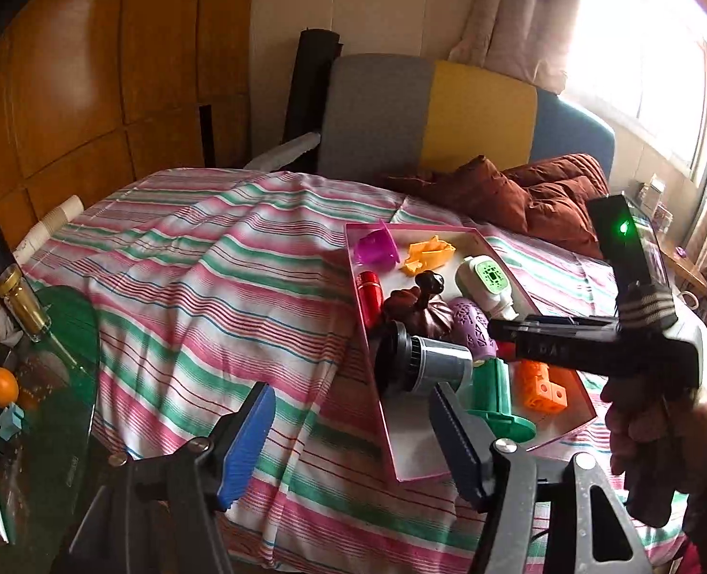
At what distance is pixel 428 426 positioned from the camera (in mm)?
198

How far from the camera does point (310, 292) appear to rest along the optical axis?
1.008ft

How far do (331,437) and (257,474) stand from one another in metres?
0.06

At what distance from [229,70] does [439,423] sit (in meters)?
1.49

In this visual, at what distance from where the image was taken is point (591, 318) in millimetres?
186

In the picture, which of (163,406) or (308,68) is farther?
(308,68)

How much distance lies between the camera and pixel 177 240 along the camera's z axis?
0.38 metres

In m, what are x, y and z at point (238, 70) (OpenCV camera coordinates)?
(-0.533, -1.037, 1.042)

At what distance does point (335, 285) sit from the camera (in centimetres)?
31.1

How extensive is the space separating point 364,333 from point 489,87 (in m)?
1.02

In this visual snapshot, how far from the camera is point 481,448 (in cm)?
7.2

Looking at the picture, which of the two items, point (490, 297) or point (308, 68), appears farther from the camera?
point (308, 68)

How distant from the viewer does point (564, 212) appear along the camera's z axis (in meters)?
0.44

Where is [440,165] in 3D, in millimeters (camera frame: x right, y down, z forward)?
(301, -427, 939)

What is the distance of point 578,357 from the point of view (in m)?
0.12

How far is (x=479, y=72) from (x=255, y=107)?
1.06m

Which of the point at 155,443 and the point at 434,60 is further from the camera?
the point at 434,60
